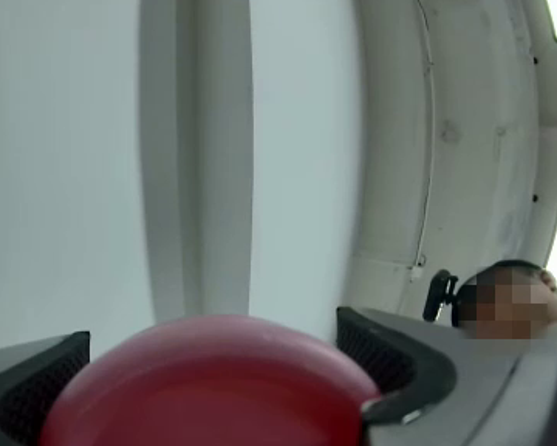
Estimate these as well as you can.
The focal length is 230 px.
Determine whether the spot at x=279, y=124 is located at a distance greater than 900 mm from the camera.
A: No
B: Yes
A
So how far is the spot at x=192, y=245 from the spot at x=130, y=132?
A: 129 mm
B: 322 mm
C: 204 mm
B
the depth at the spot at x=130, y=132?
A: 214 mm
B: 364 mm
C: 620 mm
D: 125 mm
B
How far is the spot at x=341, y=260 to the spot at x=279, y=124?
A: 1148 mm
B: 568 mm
A
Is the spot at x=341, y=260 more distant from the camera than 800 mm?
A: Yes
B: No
A
